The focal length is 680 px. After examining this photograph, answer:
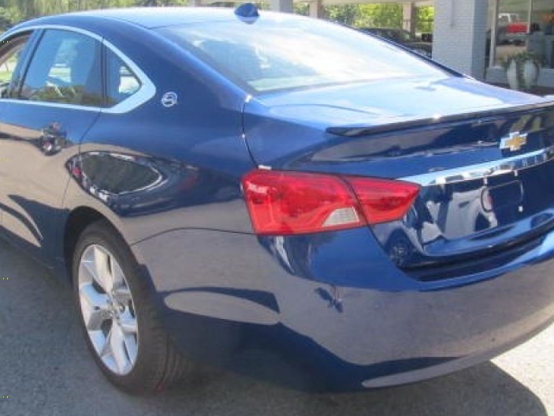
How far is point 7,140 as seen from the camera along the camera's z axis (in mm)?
3732

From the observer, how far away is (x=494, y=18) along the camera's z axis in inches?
712

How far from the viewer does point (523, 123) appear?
8.56ft

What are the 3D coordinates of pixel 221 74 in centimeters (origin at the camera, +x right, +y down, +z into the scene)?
(-22, -53, 270)

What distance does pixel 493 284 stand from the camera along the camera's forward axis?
2.38 m

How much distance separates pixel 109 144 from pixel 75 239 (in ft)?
2.14

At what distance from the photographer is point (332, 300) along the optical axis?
7.08ft

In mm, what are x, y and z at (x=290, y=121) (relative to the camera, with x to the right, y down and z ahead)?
(45, -292, 2313)

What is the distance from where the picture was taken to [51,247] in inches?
134

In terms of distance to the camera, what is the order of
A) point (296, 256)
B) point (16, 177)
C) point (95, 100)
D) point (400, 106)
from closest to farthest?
point (296, 256) < point (400, 106) < point (95, 100) < point (16, 177)

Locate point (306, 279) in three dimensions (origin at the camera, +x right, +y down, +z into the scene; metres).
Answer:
(0.09, 0.22, 2.16)

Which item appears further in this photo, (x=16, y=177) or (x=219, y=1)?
(x=219, y=1)

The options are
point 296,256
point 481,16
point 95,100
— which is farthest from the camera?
point 481,16

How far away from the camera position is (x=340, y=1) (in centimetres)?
3497

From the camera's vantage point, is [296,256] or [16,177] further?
[16,177]

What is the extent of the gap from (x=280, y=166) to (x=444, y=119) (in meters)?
0.60

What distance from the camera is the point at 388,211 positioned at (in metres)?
2.20

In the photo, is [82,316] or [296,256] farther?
[82,316]

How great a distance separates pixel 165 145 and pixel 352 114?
73cm

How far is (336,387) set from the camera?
2308 millimetres

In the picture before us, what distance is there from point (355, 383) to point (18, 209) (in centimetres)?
228

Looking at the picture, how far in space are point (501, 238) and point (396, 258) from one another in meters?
0.51

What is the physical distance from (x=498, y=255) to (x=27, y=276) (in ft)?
10.1
